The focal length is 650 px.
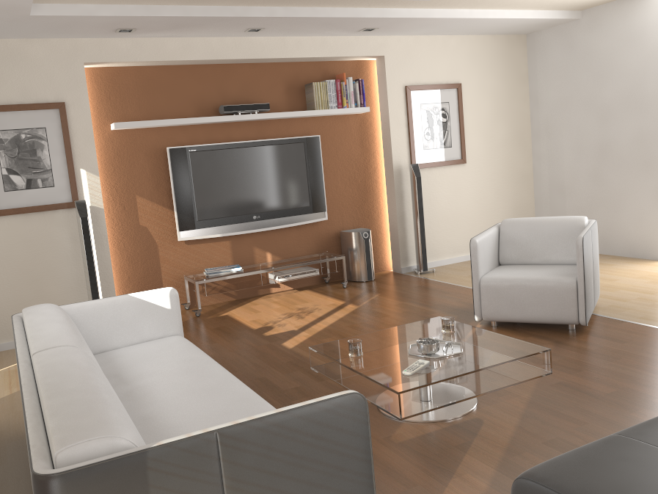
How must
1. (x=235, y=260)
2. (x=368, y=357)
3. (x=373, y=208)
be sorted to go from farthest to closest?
(x=373, y=208) → (x=235, y=260) → (x=368, y=357)

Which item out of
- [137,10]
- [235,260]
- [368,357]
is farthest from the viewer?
[235,260]

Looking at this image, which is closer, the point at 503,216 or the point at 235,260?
the point at 235,260

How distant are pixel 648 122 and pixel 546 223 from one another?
7.44 ft

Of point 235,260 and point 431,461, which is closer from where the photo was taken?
point 431,461

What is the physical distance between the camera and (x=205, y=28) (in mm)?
5552

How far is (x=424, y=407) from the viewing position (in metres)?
2.96

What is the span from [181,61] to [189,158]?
2.90 feet

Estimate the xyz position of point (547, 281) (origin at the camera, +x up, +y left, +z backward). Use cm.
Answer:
(-23, -148, -445)

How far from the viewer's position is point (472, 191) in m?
7.46

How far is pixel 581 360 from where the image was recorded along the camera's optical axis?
391cm

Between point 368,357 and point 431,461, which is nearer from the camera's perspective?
point 431,461

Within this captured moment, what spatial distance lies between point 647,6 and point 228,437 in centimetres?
626

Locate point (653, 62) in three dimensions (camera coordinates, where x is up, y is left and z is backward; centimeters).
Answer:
(177, -310, -629)

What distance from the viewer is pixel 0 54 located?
5150 millimetres

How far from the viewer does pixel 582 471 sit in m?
1.96

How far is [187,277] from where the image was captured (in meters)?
6.12

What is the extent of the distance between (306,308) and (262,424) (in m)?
4.09

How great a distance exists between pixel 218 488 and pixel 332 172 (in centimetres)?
538

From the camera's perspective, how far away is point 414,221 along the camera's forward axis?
694cm

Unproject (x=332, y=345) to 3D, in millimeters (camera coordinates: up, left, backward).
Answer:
(-546, -20, -3617)

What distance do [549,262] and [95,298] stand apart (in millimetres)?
3668

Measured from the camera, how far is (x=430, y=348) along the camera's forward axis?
3267 millimetres
